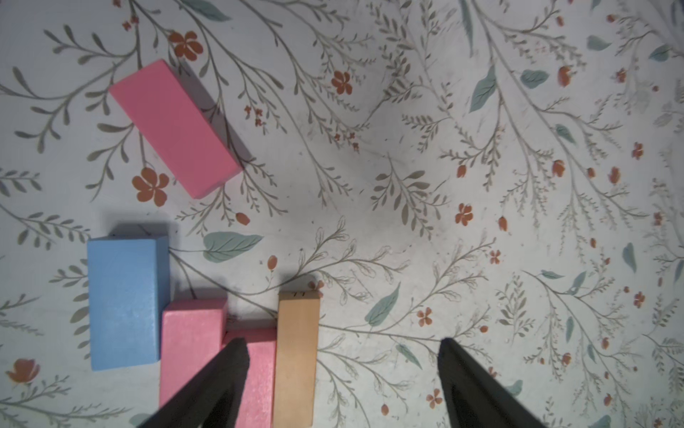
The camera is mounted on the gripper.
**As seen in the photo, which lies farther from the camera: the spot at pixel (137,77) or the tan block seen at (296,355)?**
tan block seen at (296,355)

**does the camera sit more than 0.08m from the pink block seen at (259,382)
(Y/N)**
Y

